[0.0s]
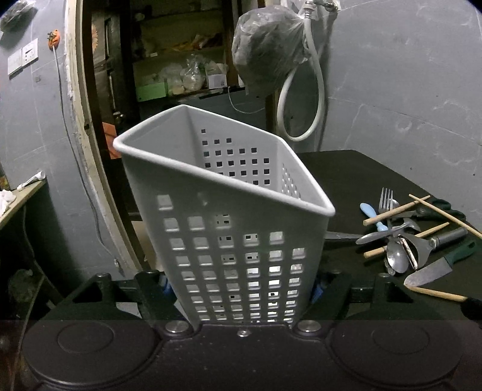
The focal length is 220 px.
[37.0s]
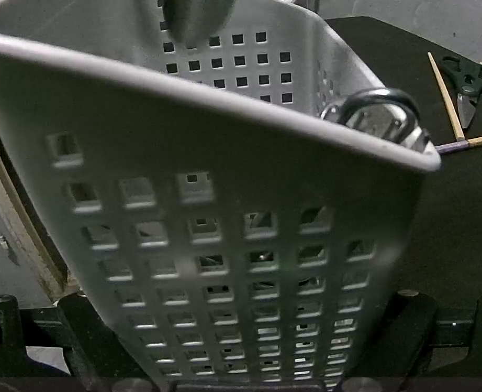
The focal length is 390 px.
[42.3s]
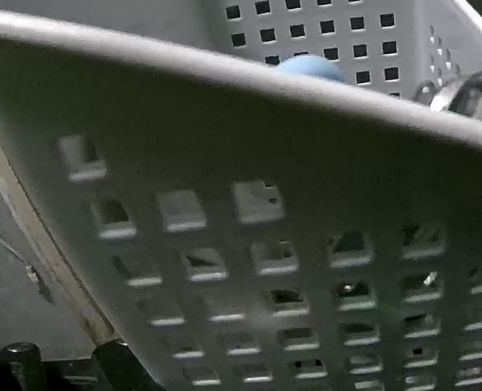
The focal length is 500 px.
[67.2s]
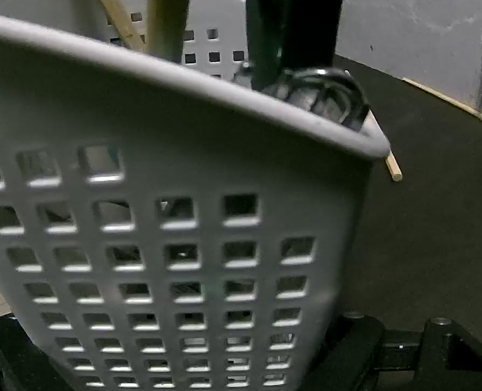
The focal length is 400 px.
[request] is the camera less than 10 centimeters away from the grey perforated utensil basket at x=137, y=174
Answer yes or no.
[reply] Yes
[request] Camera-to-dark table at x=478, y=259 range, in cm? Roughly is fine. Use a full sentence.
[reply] In camera coordinates, the dark table at x=478, y=259 has a depth of 23 centimeters.
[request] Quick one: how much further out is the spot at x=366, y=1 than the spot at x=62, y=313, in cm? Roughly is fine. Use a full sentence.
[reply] The depth gap between the spot at x=62, y=313 and the farther spot at x=366, y=1 is 40 centimeters.
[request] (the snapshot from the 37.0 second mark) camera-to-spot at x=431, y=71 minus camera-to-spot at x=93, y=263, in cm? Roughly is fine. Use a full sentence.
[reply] Seen from the camera, the spot at x=431, y=71 lies further off than the spot at x=93, y=263 by about 36 centimeters.
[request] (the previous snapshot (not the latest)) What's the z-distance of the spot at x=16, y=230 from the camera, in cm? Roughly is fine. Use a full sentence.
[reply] Looking through the camera, the spot at x=16, y=230 is about 97 centimeters away.
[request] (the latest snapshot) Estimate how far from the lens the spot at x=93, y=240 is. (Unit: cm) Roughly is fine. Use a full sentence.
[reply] The range from the camera to the spot at x=93, y=240 is 6 centimeters.
